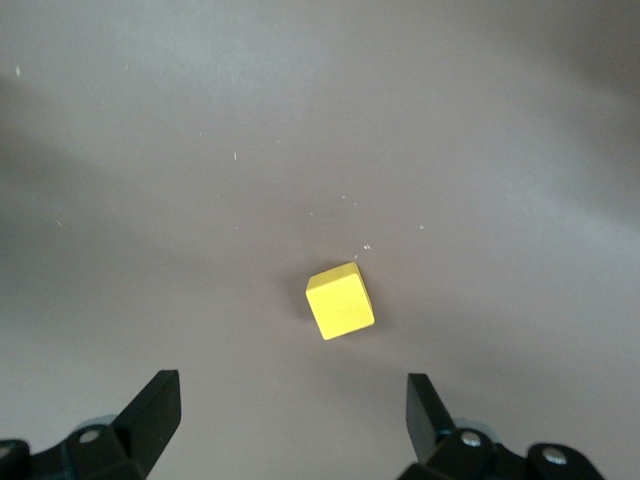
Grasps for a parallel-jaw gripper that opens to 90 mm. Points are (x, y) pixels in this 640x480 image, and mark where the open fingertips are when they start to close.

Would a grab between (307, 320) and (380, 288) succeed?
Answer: Yes

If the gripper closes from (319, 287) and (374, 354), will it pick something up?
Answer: No

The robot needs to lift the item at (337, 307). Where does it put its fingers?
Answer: [[305, 308], [375, 284]]

